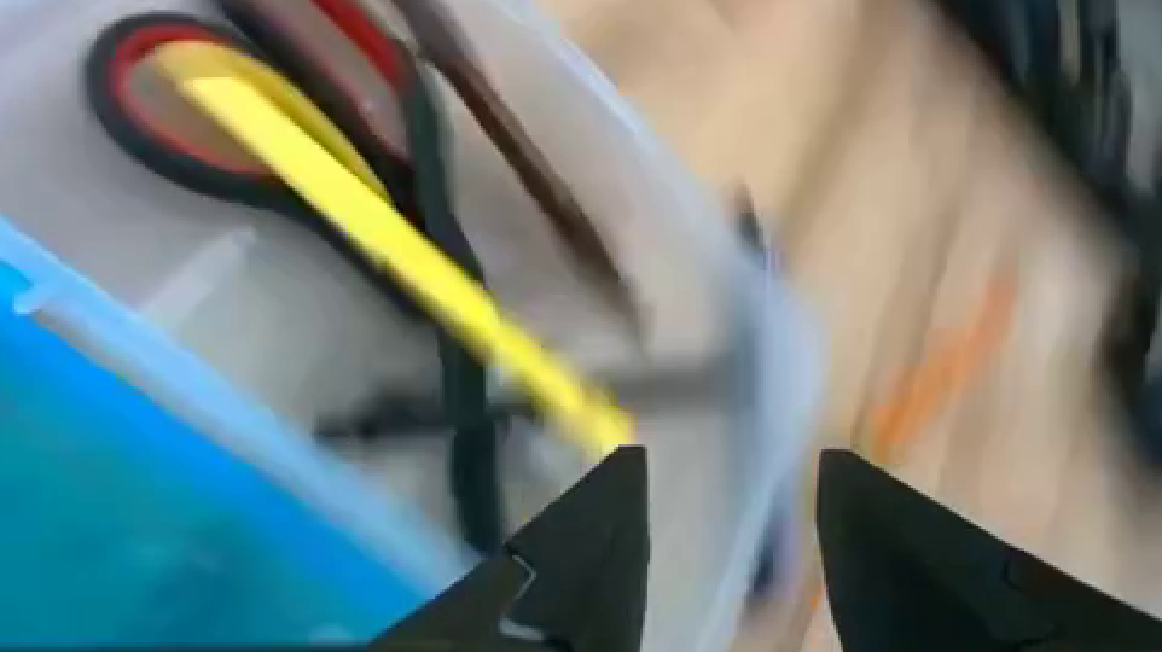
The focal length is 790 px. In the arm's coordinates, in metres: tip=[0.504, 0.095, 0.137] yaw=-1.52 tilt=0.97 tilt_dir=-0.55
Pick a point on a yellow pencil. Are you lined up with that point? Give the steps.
Yellow pencil: at (407, 266)
Spot straight below the gripper: (404, 569)
Error right in the picture: about -0.022 m
Error up in the picture: about 0.062 m
Picture right, in the arm's axes = (cos(yaw), sin(yaw)) = (cos(-1.52), sin(-1.52)) = (0.051, -0.999)
Picture up, in the arm's axes = (-sin(yaw), cos(yaw)) = (0.999, 0.051)
Move = error right * picture right + error up * picture up = -0.022 * (0.051, -0.999) + 0.062 * (0.999, 0.051) = (0.061, 0.025) m
Goal = tip + move = (0.504, 0.095) + (0.061, 0.025) = (0.565, 0.120) m
Length of the move = sqrt(0.061^2 + 0.025^2) = 0.066 m
Lined up (within 0.02 m)? 0.066 >= 0.02, so no
